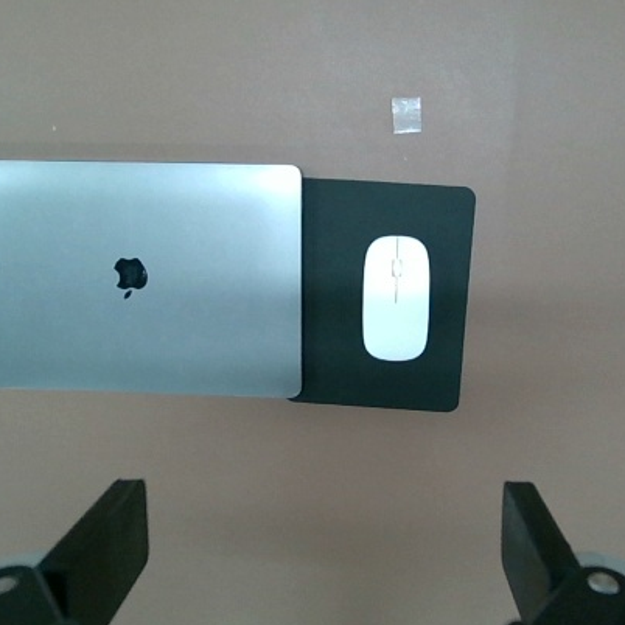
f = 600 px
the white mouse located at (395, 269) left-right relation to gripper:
Right
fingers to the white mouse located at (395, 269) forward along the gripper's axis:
37.4 cm
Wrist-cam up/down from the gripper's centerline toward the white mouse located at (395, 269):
Up
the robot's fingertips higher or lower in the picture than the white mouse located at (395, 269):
Lower
